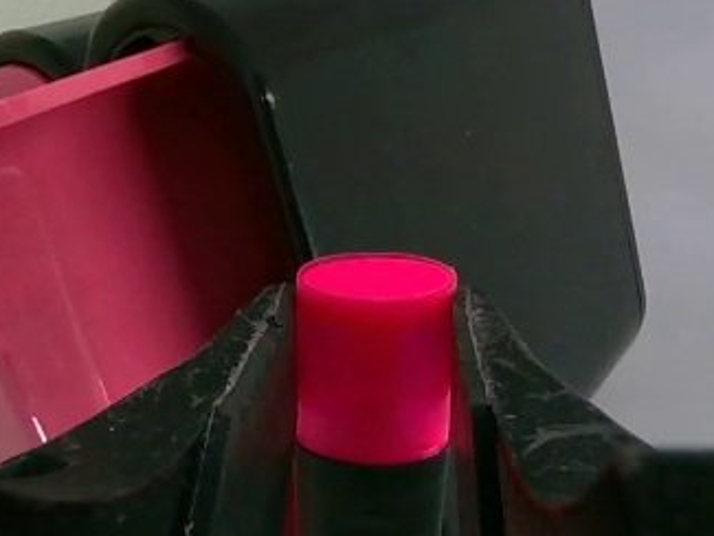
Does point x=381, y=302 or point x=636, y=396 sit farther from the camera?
Point x=636, y=396.
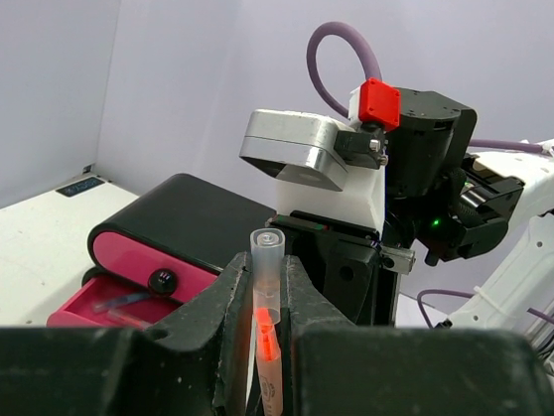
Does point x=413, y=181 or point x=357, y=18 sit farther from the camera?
Point x=357, y=18.
